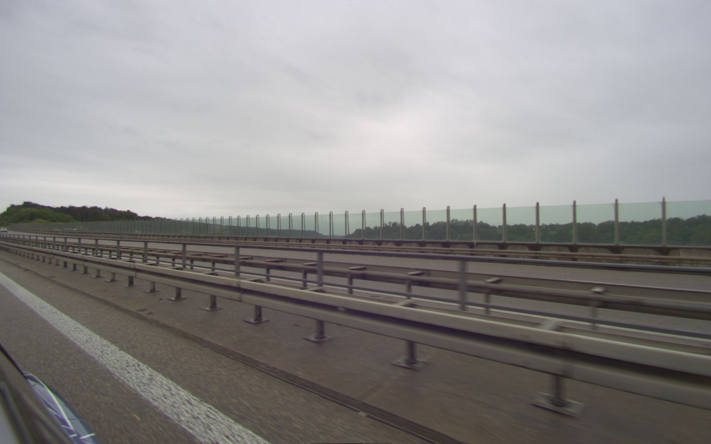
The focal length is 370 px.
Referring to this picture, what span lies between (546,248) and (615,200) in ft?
14.1

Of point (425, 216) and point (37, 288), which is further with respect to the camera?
point (425, 216)

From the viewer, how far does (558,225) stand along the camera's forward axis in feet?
72.2

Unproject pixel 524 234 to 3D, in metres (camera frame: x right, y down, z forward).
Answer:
(11.00, 0.80, 23.29)

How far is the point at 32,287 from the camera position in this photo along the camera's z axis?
990cm

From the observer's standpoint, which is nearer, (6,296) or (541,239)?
(6,296)

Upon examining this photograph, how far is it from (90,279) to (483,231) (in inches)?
864

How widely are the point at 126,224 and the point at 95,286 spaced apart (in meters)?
72.8

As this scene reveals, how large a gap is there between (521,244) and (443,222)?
218 inches

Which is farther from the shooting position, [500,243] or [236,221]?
[236,221]

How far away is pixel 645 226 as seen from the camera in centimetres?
1935

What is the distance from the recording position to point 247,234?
4403 centimetres

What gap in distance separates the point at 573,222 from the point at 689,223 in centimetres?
495

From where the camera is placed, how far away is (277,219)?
3999 centimetres

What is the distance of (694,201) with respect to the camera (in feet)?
59.4

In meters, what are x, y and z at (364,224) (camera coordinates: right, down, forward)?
(1.23, 0.35, 32.17)

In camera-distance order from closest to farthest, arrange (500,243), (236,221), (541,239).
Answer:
(541,239)
(500,243)
(236,221)

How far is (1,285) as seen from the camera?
10394 mm

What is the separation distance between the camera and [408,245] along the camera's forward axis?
94.2 feet

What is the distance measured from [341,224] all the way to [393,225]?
584cm

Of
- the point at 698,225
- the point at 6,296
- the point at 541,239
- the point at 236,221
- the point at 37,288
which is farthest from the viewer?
the point at 236,221

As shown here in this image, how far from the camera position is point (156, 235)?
62.2 meters

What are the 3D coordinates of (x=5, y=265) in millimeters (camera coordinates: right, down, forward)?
(-15497, 1974, 16626)
